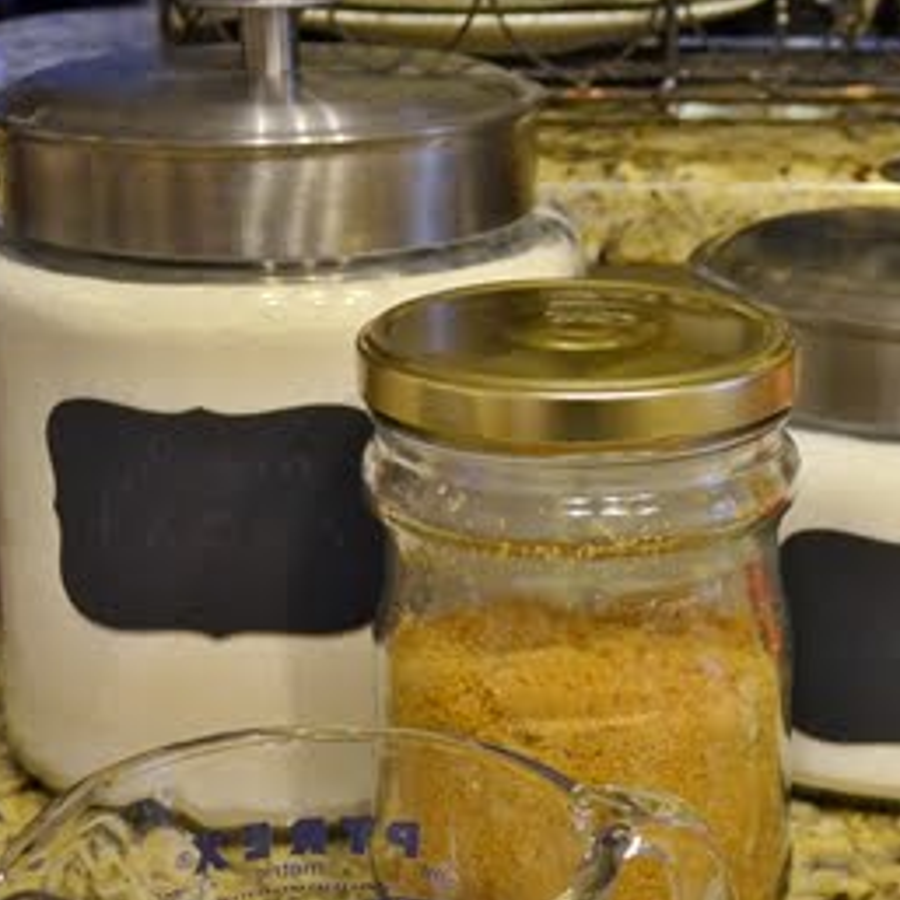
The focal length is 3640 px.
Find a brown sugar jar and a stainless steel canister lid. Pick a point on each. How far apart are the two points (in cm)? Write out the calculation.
Brown sugar jar: pixel (593, 562), depth ≈ 90.8 cm
Stainless steel canister lid: pixel (260, 145), depth ≈ 94.2 cm
Difference in the image plane ≈ 14.0 cm
Depth difference = 94.2 − 90.8 = 3.4 cm
Straight-line distance = √(difference in the image plane² + depth difference²) = √(14.0² + 3.4²) = 14.4 cm
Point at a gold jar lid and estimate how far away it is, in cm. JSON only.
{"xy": [579, 365], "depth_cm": 88.8}
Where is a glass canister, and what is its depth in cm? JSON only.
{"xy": [215, 365], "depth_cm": 96.2}
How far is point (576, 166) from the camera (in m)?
1.158
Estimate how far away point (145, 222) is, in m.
0.951
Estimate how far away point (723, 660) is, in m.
0.932
